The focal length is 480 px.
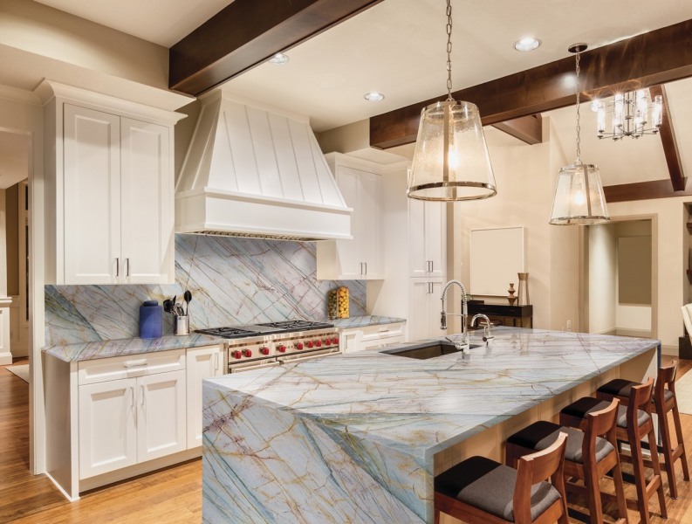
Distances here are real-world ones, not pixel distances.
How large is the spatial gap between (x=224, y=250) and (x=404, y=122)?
6.51 ft

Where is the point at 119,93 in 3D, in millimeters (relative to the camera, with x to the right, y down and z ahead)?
(-1514, -1127, 3188)

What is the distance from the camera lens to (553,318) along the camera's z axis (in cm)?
739

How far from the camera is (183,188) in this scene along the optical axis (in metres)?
3.73

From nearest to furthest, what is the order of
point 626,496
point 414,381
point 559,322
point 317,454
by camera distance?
1. point 317,454
2. point 414,381
3. point 626,496
4. point 559,322

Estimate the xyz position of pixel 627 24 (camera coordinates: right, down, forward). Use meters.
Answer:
(1.72, -1.45, 2.91)

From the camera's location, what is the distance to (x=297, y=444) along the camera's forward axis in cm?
182

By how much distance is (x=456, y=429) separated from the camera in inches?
61.8

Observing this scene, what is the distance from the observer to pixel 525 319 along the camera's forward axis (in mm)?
7410

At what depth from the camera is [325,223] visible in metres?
4.39

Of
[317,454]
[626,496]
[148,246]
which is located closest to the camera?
[317,454]

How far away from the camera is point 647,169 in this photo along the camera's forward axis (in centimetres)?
798

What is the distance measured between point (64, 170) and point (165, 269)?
3.04 ft

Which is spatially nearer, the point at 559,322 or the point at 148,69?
the point at 148,69

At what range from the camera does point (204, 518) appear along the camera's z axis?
2270mm

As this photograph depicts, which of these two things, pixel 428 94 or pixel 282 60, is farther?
pixel 428 94

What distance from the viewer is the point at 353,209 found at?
5051mm

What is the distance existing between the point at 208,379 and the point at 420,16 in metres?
2.36

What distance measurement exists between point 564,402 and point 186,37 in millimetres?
3384

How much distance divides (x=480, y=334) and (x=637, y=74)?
6.71ft

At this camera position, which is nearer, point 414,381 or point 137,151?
point 414,381

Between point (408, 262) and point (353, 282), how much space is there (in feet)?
2.30

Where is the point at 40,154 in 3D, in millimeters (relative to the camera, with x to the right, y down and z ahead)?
(-2087, -737, 3264)
